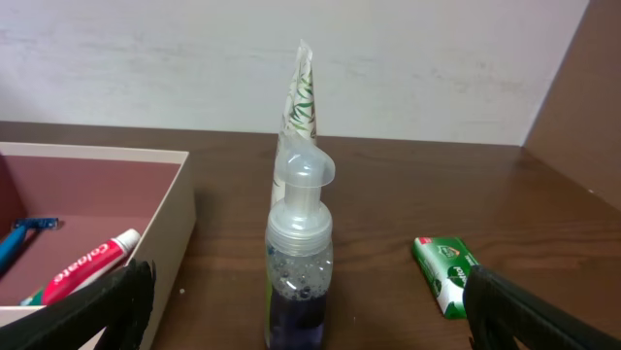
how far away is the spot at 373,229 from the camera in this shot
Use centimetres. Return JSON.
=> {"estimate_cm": 39.3}
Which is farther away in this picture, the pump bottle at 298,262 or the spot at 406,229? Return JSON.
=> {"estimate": "spot at 406,229"}
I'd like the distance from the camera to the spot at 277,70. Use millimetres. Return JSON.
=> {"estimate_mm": 551}
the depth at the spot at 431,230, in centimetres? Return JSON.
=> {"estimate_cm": 40.0}
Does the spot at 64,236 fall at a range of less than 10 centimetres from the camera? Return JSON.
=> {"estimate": false}
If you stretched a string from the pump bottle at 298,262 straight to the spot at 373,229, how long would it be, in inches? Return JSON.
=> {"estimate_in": 8.8}
